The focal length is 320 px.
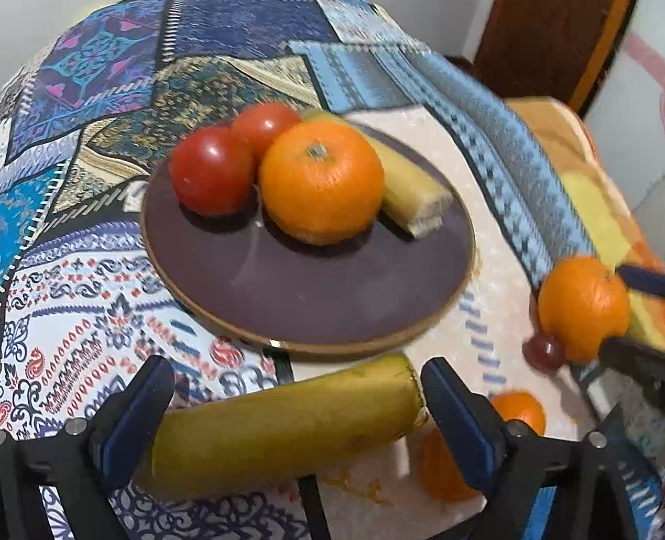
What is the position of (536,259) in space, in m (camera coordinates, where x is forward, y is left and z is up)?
(0.201, -0.149, 0.008)

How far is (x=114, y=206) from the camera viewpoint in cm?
16.1

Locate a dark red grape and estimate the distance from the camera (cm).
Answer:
[544, 350], 14.8 cm

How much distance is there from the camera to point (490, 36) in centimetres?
149.4

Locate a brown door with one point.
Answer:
(555,12)

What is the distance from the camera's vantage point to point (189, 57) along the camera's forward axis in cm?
25.3

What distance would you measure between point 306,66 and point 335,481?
13.53 inches

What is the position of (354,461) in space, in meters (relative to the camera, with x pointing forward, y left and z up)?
(0.113, -0.011, -0.077)

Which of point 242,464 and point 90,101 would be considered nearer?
point 242,464

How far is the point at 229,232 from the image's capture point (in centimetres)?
16.5

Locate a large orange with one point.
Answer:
[584, 308]

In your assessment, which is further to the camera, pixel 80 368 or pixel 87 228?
pixel 87 228

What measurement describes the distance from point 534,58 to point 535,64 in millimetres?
34

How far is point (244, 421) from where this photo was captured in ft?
0.297

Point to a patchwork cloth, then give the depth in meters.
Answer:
(88,274), 0.135 meters

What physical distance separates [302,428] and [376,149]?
6.28 inches

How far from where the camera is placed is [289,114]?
0.584ft

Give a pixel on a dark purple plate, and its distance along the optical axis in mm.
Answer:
(324,295), 154 mm

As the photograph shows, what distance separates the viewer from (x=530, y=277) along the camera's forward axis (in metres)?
0.191

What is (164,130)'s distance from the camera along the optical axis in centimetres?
22.2

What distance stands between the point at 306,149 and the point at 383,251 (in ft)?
0.230
